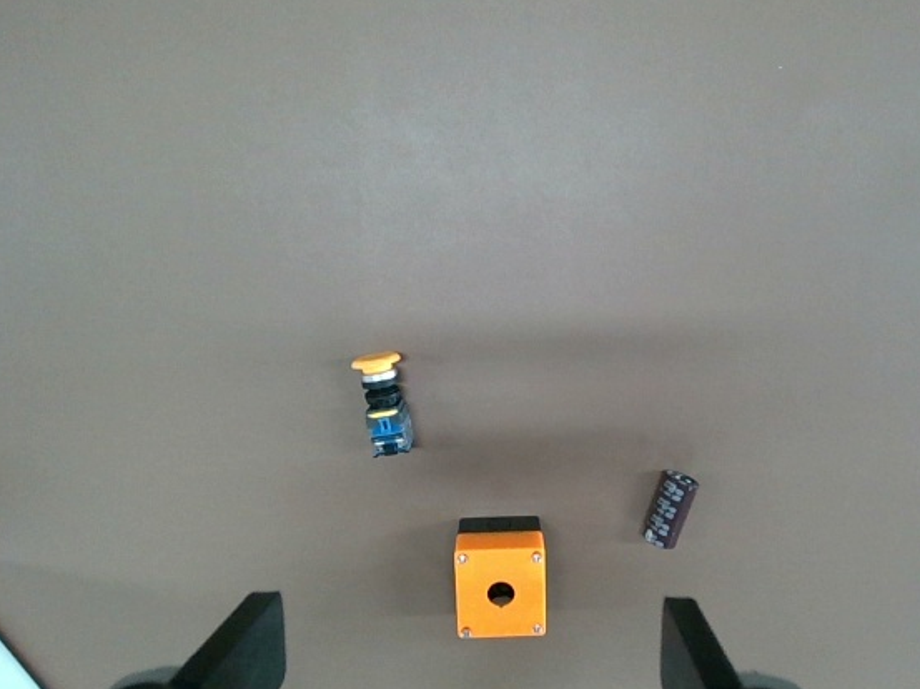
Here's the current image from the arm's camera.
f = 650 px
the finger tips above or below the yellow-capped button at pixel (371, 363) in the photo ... Below.
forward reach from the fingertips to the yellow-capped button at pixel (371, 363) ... 14 inches.
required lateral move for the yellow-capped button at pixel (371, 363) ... Left.
